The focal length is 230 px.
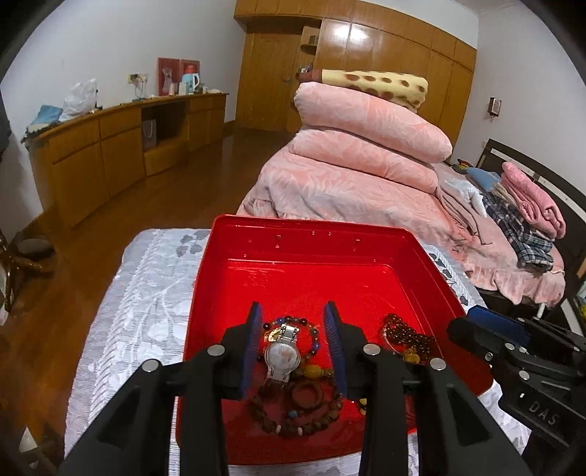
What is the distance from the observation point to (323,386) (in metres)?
0.168

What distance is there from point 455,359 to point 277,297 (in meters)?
0.213

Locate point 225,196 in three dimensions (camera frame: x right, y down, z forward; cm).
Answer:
(-44.4, -34.8, 140.5)

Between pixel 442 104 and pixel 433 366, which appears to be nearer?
pixel 433 366

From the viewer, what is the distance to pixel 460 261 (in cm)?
68.5

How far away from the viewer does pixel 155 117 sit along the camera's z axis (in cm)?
139.8

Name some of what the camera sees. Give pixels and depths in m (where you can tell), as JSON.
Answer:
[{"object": "brown wooden bead bracelets", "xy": [296, 406]}, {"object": "reddish-brown bead strand", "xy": [407, 337]}, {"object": "shallow red plastic tray", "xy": [366, 252], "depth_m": 0.294}, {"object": "silver metal-band wristwatch", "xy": [282, 357]}]

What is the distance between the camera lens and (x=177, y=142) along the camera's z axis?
1.593 metres

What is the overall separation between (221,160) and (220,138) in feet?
2.355

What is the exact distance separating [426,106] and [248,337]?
11.584ft

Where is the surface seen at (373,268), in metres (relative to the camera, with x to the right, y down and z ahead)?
(0.115, 0.027, 0.307)

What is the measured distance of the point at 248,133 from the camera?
300.0 cm

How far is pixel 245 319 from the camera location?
8.60 inches

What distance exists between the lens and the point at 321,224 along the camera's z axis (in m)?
0.257

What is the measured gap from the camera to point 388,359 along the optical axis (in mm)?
69

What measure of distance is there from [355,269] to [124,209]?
1.415 metres

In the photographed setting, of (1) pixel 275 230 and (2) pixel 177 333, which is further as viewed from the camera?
(1) pixel 275 230

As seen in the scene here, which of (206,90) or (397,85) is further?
(206,90)
